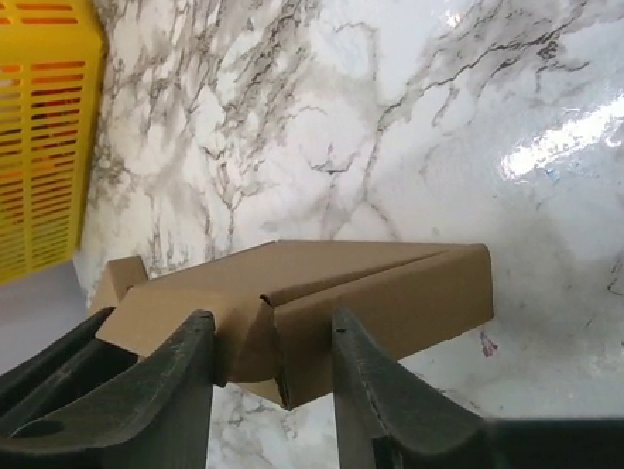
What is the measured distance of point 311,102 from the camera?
0.794 ft

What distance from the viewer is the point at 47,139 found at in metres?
0.49

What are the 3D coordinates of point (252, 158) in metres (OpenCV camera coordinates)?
(-0.032, -0.040, 0.295)

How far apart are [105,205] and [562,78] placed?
0.50m

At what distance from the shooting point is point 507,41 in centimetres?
16.1

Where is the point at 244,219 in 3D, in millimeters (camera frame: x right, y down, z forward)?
(-38, -8, 316)

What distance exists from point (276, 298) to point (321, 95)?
116mm

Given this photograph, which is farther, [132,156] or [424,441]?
[132,156]

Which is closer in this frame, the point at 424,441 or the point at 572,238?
the point at 424,441

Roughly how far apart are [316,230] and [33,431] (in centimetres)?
19.4

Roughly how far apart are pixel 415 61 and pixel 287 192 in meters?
0.10

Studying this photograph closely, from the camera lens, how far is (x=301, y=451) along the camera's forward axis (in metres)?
0.32

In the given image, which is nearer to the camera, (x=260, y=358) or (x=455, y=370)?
(x=260, y=358)

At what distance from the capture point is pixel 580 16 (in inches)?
5.62

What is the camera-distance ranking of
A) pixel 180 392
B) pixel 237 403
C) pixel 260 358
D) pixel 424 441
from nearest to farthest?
pixel 424 441 < pixel 180 392 < pixel 260 358 < pixel 237 403

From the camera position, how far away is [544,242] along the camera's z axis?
0.539 feet

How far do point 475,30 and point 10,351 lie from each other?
2.494ft

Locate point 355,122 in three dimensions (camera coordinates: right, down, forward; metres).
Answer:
(0.017, -0.044, 0.222)

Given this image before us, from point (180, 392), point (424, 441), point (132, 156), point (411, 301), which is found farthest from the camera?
point (132, 156)

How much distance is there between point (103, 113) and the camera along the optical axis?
497 mm

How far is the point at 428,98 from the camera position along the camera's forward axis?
18.9cm

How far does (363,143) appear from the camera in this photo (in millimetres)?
220

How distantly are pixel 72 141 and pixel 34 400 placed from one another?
35.5 cm
